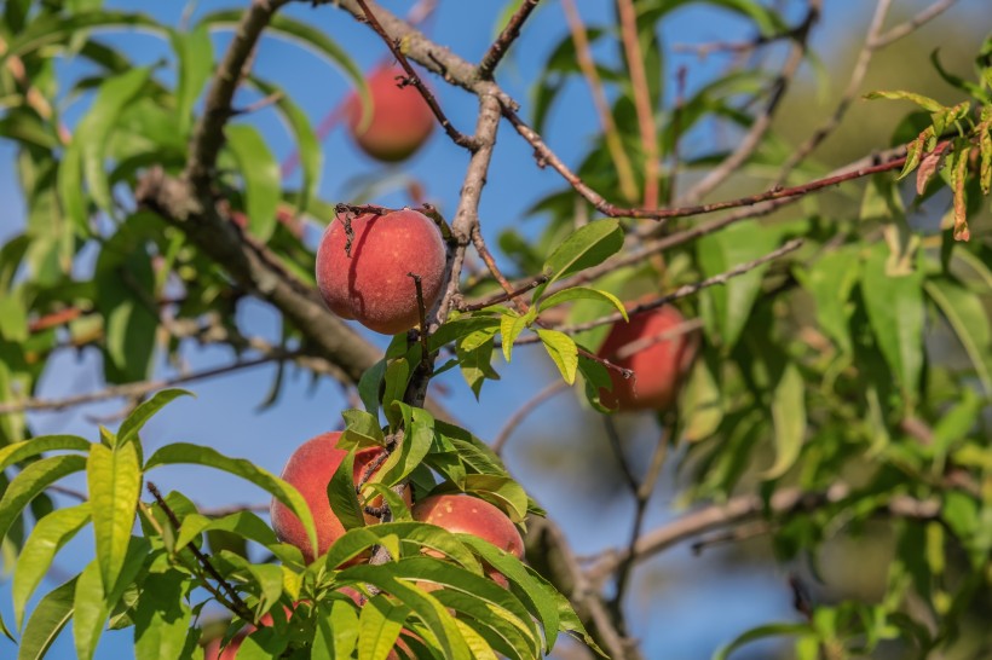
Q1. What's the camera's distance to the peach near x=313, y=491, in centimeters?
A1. Somewhere near 97.5cm.

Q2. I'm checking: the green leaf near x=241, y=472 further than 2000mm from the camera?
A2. No

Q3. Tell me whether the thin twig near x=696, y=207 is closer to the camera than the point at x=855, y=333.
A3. Yes

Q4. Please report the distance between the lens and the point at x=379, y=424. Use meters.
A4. That's 0.969m.

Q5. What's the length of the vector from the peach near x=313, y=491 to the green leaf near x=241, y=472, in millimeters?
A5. approx 111mm

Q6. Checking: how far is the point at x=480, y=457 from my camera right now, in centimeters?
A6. The camera is 99.4cm from the point at x=480, y=457.

